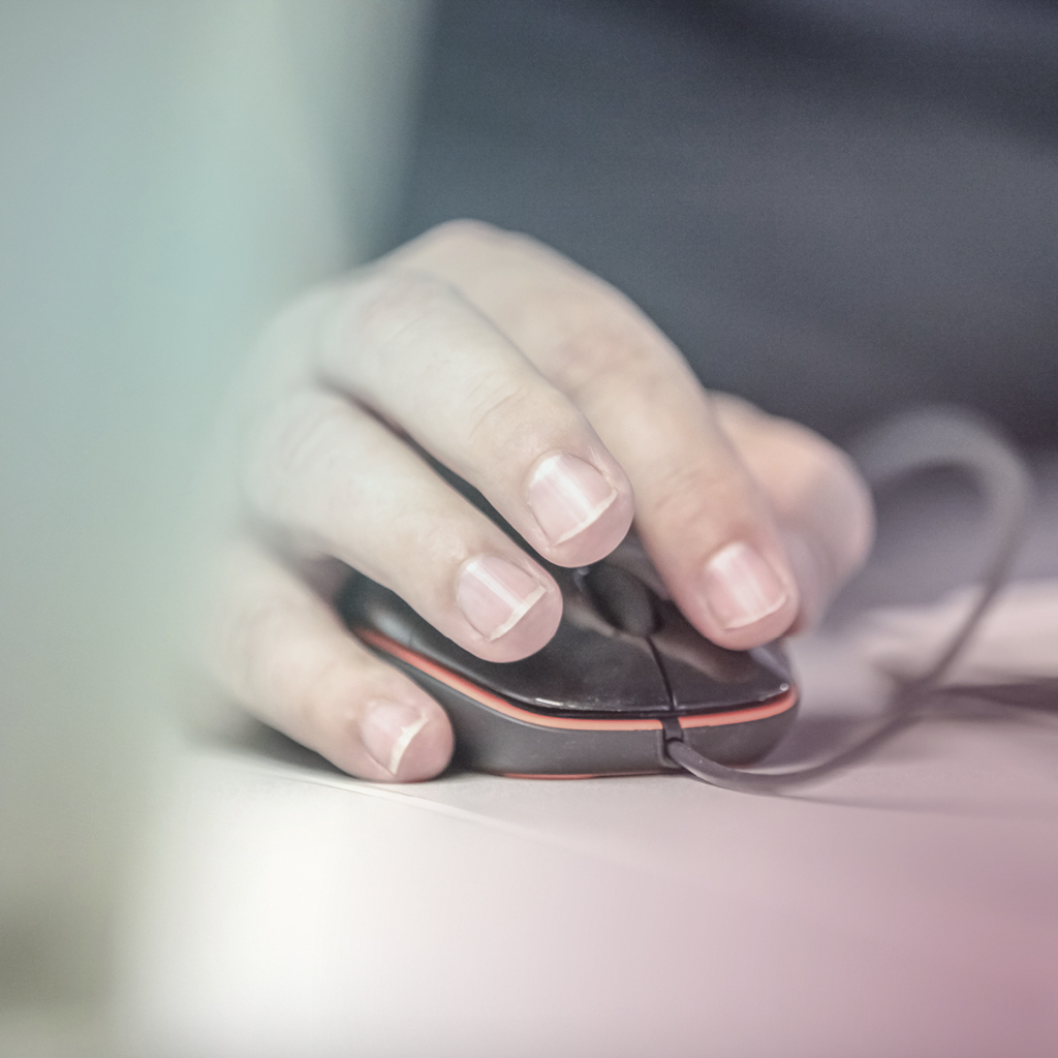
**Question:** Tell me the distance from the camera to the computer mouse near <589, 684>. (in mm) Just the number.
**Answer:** 196

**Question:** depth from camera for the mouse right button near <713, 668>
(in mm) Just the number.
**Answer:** 205

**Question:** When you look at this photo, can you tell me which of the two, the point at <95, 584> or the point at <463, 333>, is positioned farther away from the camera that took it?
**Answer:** point at <463, 333>

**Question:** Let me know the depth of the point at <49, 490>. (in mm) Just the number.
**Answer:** 171

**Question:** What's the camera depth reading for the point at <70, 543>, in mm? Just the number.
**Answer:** 172

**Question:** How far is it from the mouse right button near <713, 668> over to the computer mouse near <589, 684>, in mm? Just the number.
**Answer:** 21

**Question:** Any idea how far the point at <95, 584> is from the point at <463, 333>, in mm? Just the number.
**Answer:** 76

